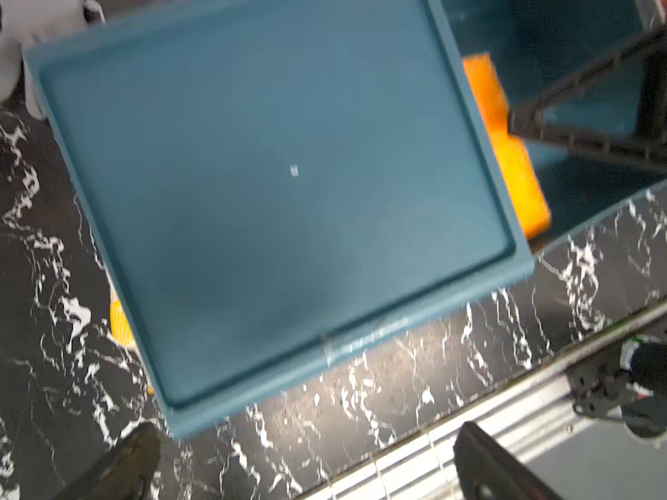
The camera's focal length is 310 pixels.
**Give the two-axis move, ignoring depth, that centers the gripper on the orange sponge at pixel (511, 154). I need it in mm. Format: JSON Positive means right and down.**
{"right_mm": 131, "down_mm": -60}

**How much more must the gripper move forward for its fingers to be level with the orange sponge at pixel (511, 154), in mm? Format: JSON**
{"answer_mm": 143}

